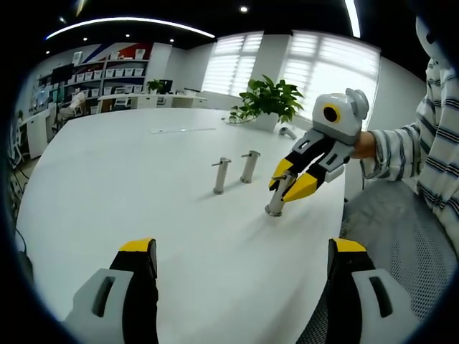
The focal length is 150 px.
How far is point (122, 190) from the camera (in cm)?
19.5
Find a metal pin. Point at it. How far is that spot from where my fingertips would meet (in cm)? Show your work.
Where the fingertips would meet: pixel (244, 245), depth: about 11.6 cm
Metal pin: pixel (246, 178), depth: about 31.2 cm
Forward = object depth - fingertip depth = 31.2 - 11.6 = 19.6 cm
Right of the fingertips: about 1.0 cm
Down from the fingertips: about -5.0 cm
Total distance = sqrt(forward^2 + right^2 + down^2) = sqrt(19.6^2 + 1.0^2 + (-5.0)^2) = 20.3 cm
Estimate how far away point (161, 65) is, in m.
3.562
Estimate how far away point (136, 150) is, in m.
0.318
